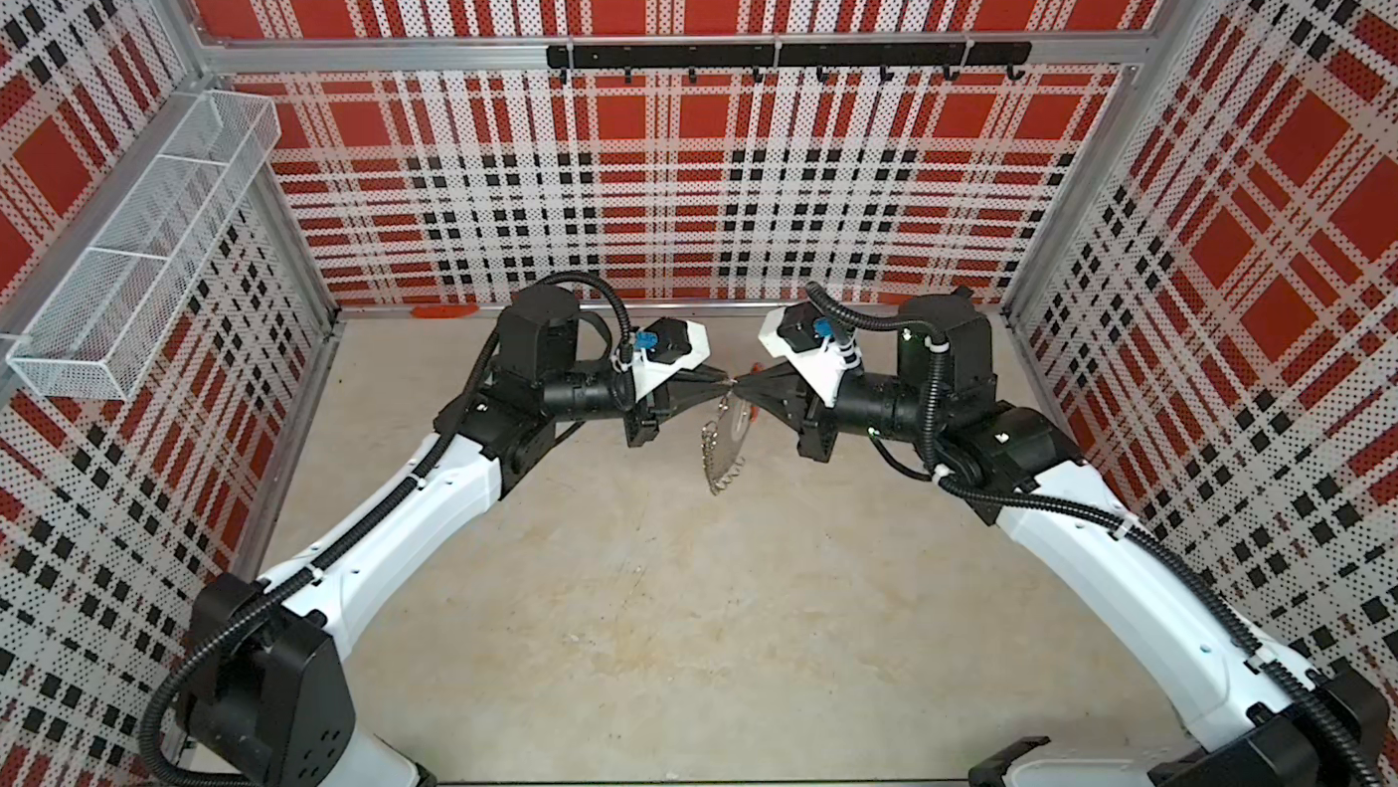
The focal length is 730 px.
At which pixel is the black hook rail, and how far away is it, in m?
(758, 58), 0.913 m
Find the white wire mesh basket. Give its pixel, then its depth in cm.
(107, 320), 71.0 cm
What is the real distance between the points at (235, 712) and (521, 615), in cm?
48.4
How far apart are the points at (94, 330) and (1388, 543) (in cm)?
121.1
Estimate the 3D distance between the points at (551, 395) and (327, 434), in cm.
60.4
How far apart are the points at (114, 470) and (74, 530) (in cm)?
8.1
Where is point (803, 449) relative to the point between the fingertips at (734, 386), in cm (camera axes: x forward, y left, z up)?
-5.1, -5.6, -5.6
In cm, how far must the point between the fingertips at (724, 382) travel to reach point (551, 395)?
17.5
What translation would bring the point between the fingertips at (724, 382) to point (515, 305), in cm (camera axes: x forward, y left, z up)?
-11.3, 18.5, 6.4
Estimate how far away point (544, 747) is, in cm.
80.9
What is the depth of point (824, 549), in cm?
96.3
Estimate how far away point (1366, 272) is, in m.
0.671
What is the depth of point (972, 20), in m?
0.909
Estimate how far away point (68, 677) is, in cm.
71.5
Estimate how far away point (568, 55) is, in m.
0.903
